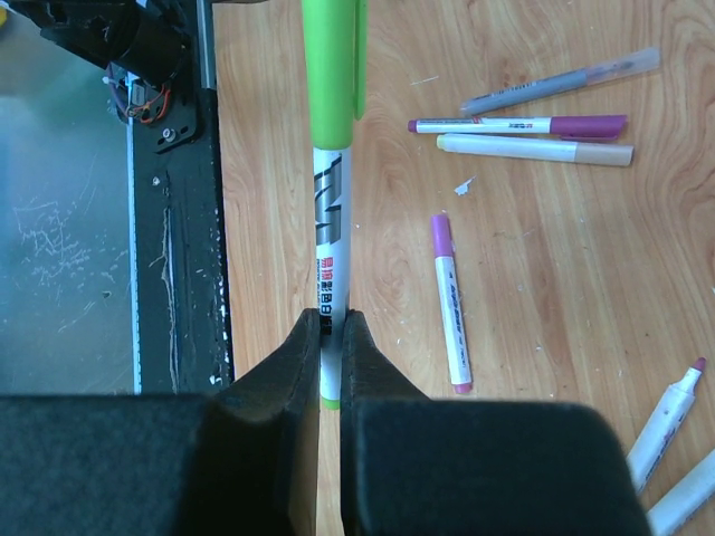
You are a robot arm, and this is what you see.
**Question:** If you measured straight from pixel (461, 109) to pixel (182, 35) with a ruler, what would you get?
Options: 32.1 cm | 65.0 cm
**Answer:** 32.1 cm

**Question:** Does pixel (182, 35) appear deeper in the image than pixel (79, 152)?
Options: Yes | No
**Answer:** No

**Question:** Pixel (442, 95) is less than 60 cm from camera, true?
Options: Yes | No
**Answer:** Yes

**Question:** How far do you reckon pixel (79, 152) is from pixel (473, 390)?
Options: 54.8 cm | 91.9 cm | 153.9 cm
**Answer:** 54.8 cm

